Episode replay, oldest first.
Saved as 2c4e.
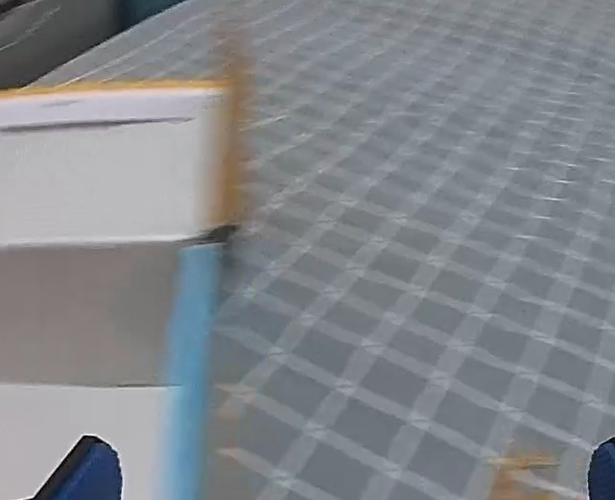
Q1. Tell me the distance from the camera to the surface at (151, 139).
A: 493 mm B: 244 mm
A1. A: 493 mm

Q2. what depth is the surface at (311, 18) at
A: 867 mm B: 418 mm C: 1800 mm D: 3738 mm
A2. A: 867 mm

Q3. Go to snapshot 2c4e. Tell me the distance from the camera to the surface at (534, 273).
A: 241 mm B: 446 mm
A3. B: 446 mm

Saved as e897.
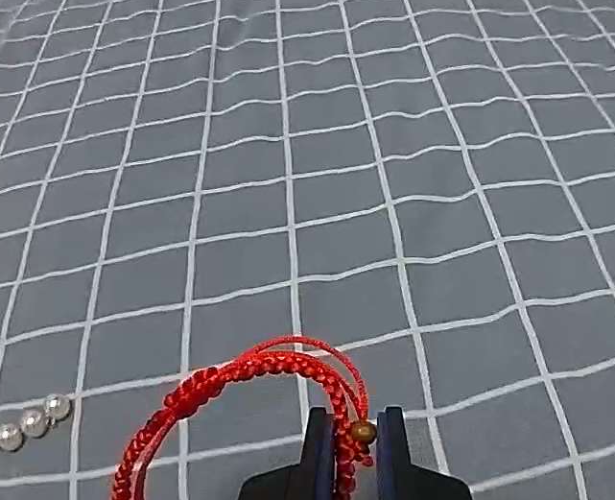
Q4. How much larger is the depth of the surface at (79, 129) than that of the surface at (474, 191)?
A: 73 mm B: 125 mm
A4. A: 73 mm

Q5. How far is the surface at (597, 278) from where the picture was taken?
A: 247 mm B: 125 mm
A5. A: 247 mm

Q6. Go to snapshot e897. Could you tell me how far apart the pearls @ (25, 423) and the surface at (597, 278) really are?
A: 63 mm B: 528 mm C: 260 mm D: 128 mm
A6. C: 260 mm

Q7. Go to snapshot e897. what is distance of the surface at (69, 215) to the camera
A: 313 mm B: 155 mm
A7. A: 313 mm

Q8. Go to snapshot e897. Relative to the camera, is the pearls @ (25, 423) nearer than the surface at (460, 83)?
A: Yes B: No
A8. A: Yes

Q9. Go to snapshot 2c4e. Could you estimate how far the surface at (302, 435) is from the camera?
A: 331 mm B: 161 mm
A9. A: 331 mm

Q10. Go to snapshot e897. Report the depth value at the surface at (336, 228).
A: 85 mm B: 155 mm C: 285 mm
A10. C: 285 mm

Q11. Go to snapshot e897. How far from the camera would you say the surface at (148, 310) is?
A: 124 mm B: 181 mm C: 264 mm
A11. C: 264 mm

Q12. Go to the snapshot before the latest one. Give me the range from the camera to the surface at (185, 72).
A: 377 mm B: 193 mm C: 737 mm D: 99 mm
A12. C: 737 mm

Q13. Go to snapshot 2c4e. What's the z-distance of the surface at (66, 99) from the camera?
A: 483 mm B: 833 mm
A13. A: 483 mm

